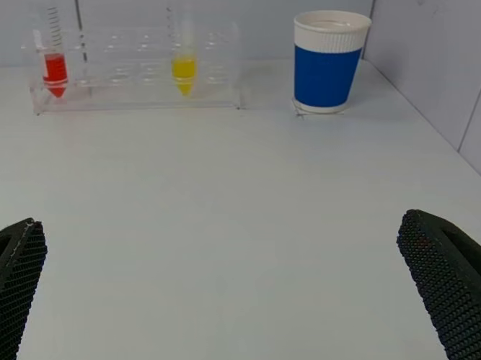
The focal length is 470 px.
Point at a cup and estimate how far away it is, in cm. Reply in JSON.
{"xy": [331, 31], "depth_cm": 45.1}
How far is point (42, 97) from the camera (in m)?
0.542
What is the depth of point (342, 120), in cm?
50.5
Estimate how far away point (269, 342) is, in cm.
27.2
